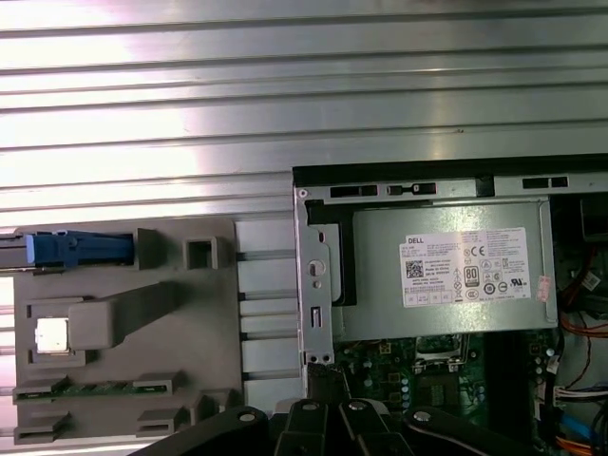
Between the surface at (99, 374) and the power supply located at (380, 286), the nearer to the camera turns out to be the power supply located at (380, 286).
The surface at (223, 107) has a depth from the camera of 380 mm.
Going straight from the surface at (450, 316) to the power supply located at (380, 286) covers 46 mm.
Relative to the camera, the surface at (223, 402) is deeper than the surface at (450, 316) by 129 mm.
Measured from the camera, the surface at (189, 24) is 382 mm away.
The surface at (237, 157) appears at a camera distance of 379 mm.
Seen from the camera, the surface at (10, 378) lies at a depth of 366 mm.
